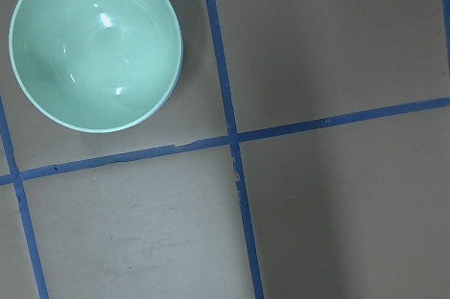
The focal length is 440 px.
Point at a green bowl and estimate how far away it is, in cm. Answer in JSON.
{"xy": [95, 45], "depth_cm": 45.5}
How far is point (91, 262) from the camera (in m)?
0.501
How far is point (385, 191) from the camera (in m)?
0.488
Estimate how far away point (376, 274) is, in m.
0.502
